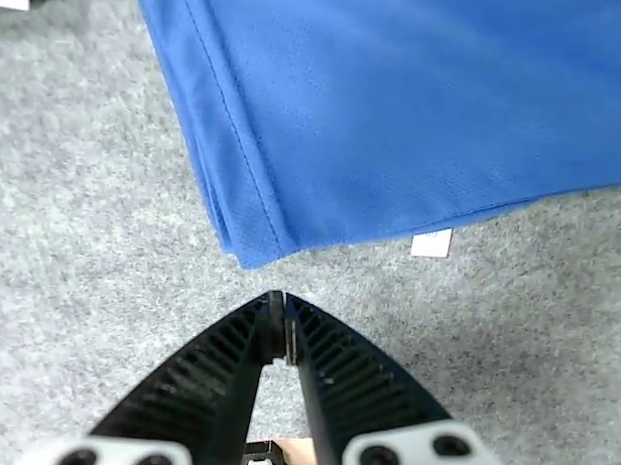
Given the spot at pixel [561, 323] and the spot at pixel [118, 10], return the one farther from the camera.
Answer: the spot at pixel [561, 323]
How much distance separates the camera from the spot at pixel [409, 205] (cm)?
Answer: about 16.8 cm
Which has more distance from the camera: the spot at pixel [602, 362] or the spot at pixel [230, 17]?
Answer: the spot at pixel [602, 362]
